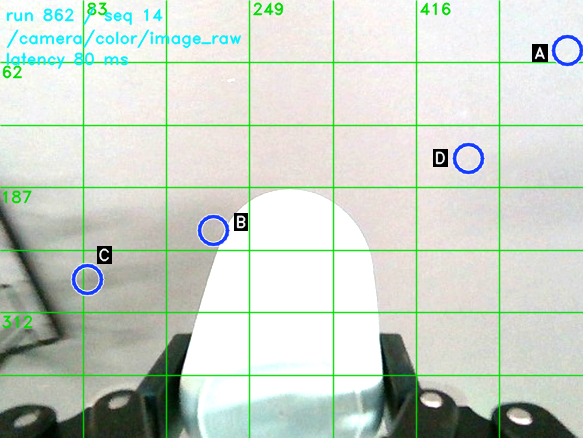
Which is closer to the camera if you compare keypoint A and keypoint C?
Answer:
Pretty sure it's keypoint A.
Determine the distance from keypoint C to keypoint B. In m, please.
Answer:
Best guess: 0.156 m.
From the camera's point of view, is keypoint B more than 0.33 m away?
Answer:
Yes.
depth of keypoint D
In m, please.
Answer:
About 0.468 m.
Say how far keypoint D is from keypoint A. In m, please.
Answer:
Best guess: 0.138 m.
